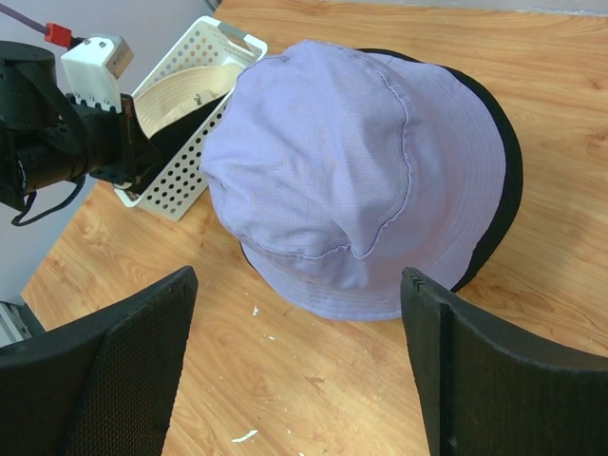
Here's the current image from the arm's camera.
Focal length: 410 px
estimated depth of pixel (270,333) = 477 millimetres.
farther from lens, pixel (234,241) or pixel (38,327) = Pixel (38,327).
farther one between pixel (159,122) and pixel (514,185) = Pixel (159,122).
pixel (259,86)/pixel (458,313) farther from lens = Pixel (259,86).
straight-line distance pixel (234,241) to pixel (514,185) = 360 millimetres.
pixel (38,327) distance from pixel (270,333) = 474 millimetres.
